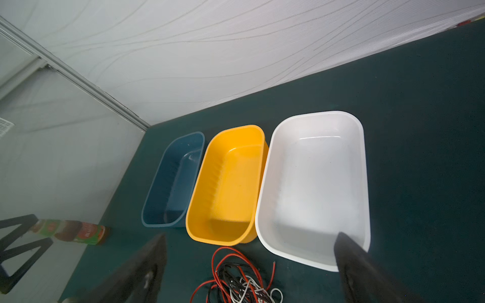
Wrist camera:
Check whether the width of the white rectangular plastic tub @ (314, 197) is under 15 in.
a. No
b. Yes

b

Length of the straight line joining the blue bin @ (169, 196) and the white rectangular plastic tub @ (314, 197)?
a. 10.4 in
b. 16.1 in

b

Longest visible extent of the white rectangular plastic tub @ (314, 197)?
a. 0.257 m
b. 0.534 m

a

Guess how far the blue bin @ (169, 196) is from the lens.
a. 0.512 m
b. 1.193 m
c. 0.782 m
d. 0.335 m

a

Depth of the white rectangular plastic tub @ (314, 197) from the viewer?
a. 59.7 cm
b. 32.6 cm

b

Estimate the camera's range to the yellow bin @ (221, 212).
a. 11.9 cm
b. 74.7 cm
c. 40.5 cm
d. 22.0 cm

c

